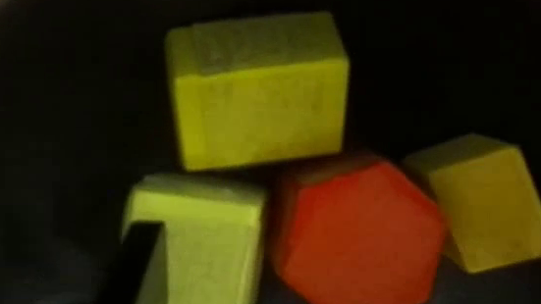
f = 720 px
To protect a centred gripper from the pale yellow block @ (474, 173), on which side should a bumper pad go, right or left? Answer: right
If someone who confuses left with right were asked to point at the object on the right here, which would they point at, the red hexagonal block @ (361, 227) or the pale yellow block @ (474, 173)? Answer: the red hexagonal block
